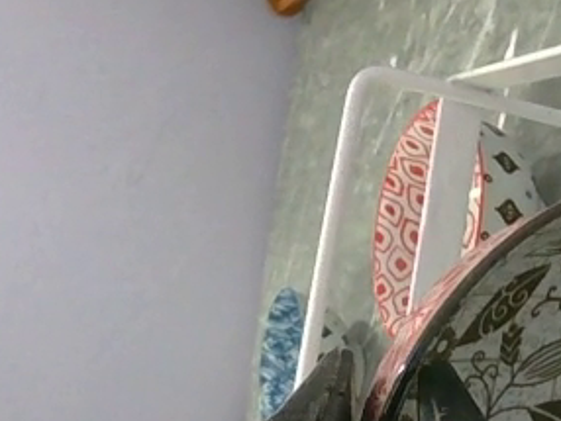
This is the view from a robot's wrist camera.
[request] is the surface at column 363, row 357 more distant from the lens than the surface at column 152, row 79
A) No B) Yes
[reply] A
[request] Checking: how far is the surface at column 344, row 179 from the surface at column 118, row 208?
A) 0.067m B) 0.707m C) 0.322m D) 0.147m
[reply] B
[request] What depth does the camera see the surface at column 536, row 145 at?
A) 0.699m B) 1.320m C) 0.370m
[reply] C
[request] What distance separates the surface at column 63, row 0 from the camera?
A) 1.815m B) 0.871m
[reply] B
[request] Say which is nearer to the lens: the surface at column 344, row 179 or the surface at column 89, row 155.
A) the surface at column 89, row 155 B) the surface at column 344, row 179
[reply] B
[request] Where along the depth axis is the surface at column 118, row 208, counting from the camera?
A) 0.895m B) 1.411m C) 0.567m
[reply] A
